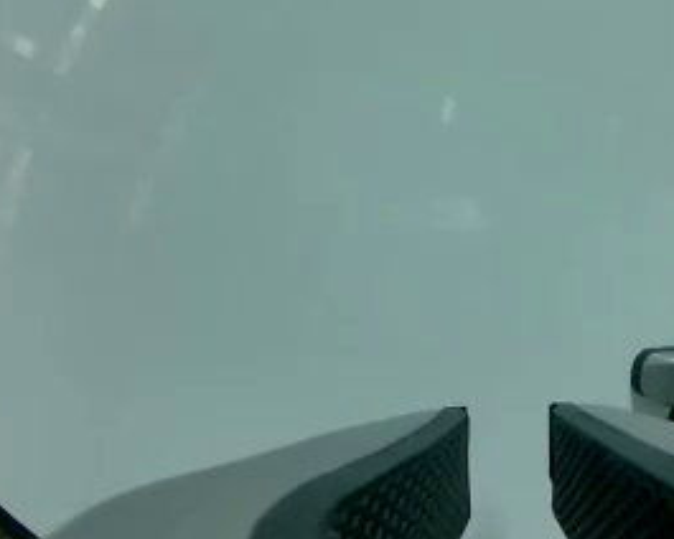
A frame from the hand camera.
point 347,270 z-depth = 0.180 m
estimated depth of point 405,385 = 0.178 m
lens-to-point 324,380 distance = 0.186 m
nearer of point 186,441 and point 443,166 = point 443,166
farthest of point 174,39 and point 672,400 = point 174,39
